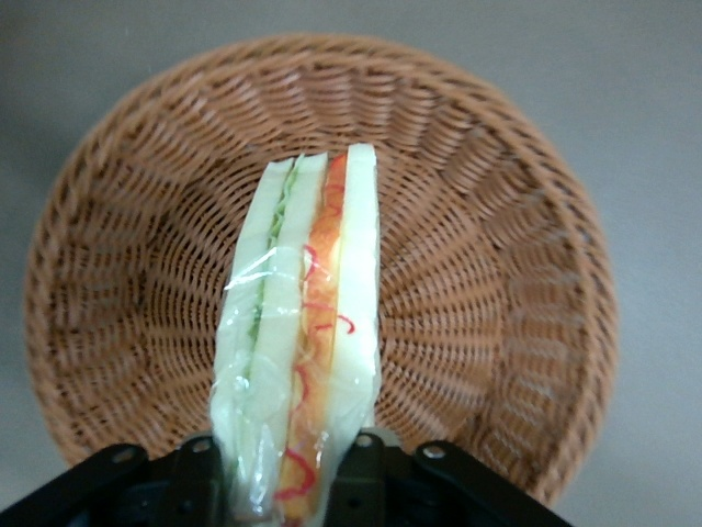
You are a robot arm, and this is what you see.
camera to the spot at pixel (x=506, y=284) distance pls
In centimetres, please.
The camera is 24.2 centimetres from the spot at pixel (x=506, y=284).
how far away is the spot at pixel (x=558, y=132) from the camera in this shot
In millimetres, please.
I'd estimate 243 millimetres.
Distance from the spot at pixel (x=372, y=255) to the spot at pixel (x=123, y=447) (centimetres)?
8.7 centimetres
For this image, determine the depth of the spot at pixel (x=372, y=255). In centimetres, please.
Maybe 13.7 centimetres.
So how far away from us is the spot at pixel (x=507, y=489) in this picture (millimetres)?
Around 96 millimetres.
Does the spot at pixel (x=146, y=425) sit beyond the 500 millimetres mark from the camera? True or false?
false
